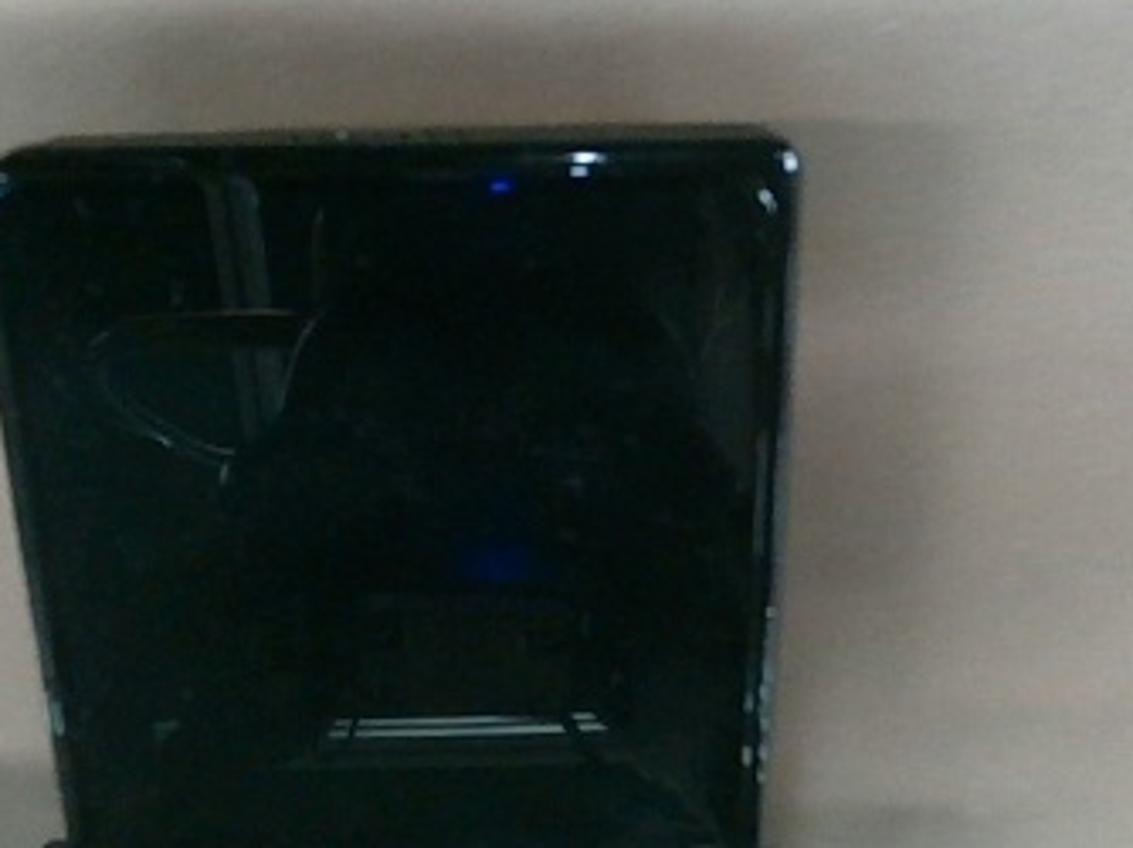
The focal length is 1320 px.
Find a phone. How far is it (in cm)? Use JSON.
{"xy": [391, 425], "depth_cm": 11.5}
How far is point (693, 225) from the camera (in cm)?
10.9
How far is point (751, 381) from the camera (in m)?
0.114
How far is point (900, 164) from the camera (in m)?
0.124
